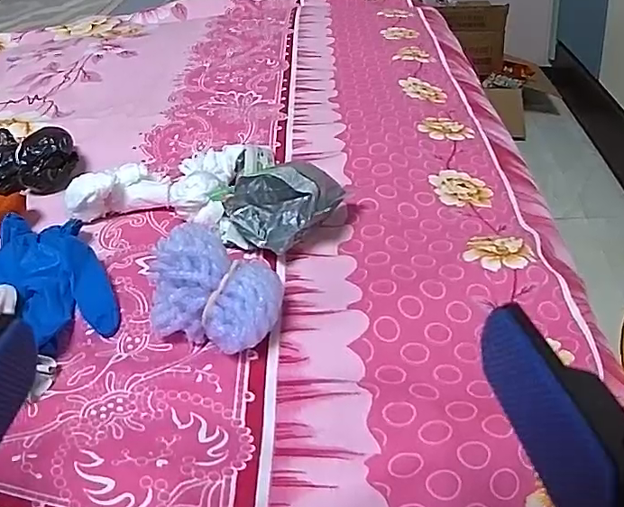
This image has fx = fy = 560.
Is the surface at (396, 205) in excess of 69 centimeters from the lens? No.
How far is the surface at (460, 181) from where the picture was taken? About 42.7 centimeters.
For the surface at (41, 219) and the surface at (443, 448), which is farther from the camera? The surface at (41, 219).
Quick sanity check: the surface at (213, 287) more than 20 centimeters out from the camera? Yes.
